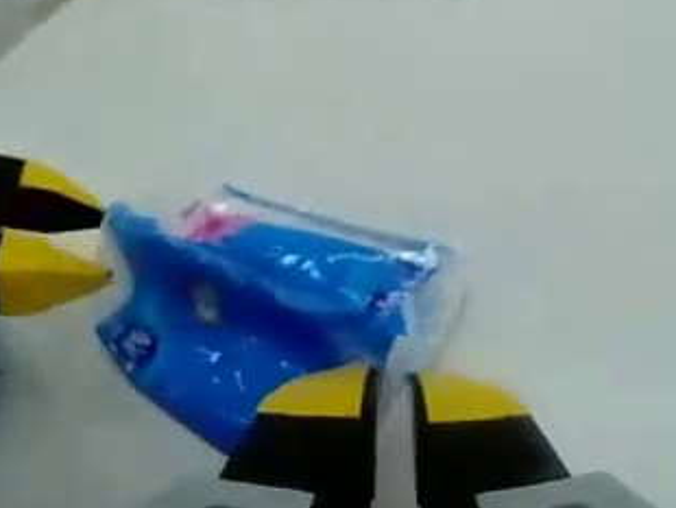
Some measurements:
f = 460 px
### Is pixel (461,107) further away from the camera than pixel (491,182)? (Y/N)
Y.

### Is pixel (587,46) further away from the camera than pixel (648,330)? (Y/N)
Y.

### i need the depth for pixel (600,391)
134 mm.

